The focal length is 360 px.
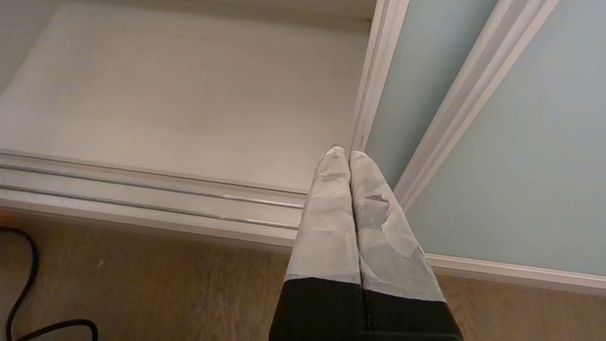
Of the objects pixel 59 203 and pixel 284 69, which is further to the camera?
pixel 284 69

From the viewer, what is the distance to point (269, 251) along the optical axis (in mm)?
742

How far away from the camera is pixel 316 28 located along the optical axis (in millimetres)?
909

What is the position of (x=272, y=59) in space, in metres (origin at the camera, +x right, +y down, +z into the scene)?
(-0.072, -0.265, 0.858)

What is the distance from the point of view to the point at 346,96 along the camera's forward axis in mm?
812

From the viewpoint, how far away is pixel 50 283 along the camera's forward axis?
0.701 meters

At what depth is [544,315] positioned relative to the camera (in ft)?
2.307

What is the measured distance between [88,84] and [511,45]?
869mm

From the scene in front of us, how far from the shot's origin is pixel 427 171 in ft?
1.207

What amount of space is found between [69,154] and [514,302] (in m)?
0.971

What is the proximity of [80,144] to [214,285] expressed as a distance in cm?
40.8

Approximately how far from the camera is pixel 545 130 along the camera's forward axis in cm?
29.7

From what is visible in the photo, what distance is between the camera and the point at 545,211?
1.427 feet

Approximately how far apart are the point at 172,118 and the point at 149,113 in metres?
0.056

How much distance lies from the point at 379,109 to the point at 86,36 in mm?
845

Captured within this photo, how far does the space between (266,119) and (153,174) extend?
0.259 meters

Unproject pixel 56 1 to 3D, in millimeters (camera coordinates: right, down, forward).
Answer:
(-619, -424, 913)

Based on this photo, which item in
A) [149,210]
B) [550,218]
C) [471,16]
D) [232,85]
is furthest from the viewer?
[232,85]

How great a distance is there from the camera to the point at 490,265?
65.3 cm

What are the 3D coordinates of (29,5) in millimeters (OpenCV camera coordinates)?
(-631, -381, 839)

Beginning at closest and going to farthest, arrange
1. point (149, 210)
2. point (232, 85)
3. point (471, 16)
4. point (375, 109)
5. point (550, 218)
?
point (471, 16), point (375, 109), point (550, 218), point (149, 210), point (232, 85)

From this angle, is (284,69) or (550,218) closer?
(550,218)
